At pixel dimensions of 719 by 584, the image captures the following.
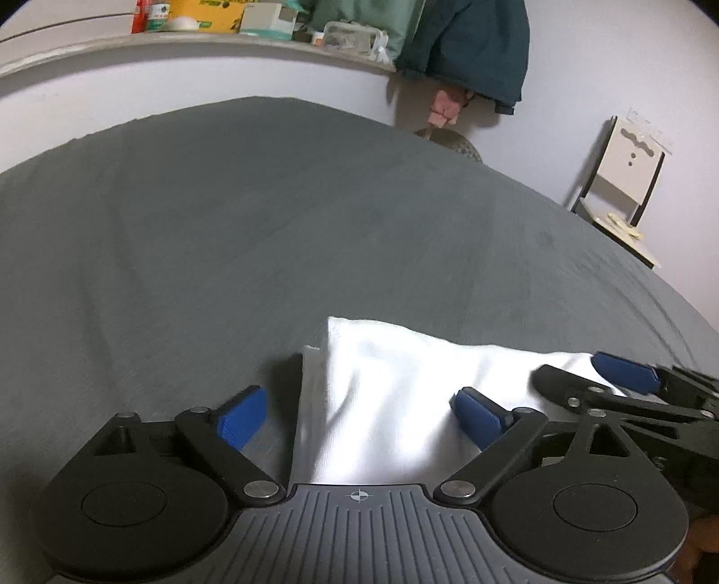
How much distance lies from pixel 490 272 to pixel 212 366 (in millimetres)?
200

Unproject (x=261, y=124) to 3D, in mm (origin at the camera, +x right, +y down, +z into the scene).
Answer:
(-133, -253, 394)

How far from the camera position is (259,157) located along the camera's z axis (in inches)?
11.81

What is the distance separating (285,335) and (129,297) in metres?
0.085

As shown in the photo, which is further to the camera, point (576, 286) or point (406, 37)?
point (406, 37)

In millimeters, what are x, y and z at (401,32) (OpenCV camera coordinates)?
(158, -1039, 933)

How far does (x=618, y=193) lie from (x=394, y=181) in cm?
164.6

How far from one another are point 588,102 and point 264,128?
5.405 ft

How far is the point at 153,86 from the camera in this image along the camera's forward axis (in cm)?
40.1

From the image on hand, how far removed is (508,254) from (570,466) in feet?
0.790

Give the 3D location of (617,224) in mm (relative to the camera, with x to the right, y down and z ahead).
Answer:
(1155, -385, 1149)

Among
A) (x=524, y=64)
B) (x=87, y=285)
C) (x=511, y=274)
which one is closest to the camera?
(x=87, y=285)

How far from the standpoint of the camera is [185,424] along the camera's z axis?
85 millimetres

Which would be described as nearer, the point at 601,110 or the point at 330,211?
the point at 330,211

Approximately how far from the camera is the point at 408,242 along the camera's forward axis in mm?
244

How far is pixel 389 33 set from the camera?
937 millimetres

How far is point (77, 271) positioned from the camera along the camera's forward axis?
13.9cm

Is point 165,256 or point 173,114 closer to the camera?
point 165,256

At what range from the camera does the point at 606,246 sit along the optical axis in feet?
1.483

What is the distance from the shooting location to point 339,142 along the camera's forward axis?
40.0 cm

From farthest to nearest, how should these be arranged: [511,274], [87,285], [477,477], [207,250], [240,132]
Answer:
[240,132] → [511,274] → [207,250] → [87,285] → [477,477]

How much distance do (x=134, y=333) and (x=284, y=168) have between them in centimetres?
22.4

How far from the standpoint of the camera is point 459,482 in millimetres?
65
